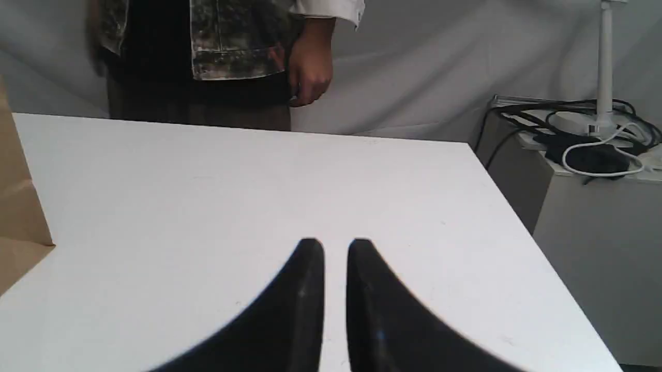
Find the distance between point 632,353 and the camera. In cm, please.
Around 98.7 centimeters
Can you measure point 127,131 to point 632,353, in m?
Around 1.064 meters
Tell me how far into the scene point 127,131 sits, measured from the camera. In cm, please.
Around 64.6 centimeters
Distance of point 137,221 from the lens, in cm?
Around 46.0 centimeters
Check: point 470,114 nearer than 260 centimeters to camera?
Yes
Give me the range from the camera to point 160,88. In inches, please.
Around 30.7 inches
